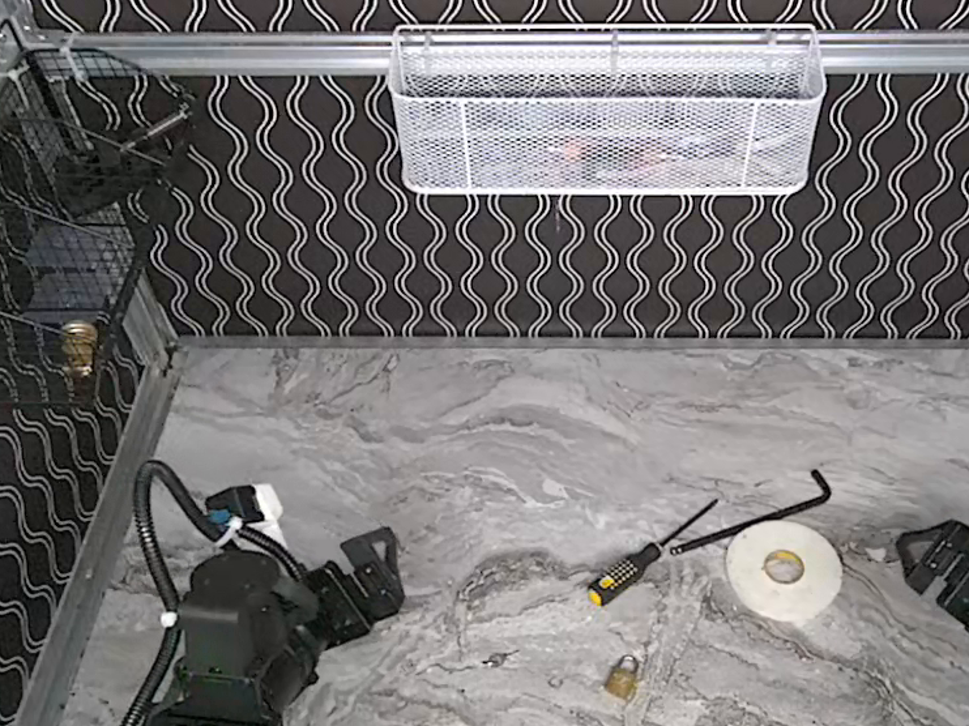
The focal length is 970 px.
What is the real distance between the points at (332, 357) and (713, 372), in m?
0.473
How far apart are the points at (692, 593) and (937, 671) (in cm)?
24.8
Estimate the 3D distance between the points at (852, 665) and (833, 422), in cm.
31.6
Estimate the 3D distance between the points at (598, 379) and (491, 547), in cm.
27.0
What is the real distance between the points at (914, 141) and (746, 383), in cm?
32.7
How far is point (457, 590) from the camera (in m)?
1.005
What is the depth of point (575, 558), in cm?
102.7
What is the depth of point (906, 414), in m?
1.162
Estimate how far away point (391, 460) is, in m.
1.111
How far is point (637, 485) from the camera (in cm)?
108.9
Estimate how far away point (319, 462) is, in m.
1.110
